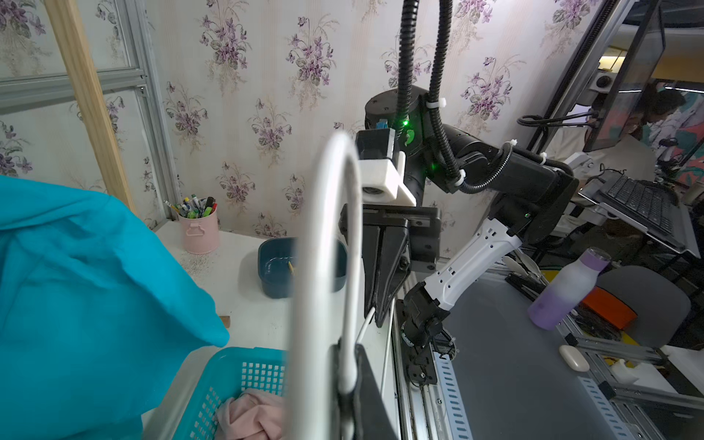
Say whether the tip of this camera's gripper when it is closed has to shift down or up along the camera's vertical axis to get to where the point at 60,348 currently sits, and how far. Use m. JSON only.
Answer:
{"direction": "down", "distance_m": 0.026}

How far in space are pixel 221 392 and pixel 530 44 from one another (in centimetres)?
90.7

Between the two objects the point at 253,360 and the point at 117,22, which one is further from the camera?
the point at 117,22

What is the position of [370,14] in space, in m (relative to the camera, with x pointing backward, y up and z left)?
(-0.564, 0.434, -0.053)

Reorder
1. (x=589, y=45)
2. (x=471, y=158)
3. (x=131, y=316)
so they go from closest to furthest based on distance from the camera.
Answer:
(x=131, y=316) → (x=471, y=158) → (x=589, y=45)

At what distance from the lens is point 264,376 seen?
421 mm

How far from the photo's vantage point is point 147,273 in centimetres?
17.4

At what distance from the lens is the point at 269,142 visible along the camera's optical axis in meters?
0.722

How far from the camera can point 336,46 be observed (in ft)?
1.960

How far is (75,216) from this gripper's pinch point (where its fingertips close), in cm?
17.7

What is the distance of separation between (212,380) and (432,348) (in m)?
0.468

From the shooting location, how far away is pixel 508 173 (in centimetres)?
32.5

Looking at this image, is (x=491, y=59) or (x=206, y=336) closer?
(x=206, y=336)

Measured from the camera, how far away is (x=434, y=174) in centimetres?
31.0

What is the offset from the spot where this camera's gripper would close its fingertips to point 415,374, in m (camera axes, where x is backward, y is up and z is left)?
(-0.437, -0.268, -0.147)

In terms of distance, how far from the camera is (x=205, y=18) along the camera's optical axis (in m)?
0.582

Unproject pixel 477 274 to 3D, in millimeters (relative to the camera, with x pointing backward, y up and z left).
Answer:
(-486, -106, -256)

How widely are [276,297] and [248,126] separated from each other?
450 millimetres

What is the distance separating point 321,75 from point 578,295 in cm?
84.1

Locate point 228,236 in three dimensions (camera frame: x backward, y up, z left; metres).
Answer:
(-0.773, -0.056, 0.374)

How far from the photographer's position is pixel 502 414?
509mm

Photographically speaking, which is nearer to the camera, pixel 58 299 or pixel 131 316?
pixel 58 299

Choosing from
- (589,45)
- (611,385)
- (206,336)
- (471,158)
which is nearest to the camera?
(206,336)

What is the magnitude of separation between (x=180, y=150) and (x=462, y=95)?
0.813 metres

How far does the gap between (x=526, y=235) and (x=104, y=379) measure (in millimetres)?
562

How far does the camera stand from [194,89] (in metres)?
0.661

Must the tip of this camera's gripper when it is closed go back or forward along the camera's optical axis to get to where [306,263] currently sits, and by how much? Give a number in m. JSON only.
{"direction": "back", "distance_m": 0.043}
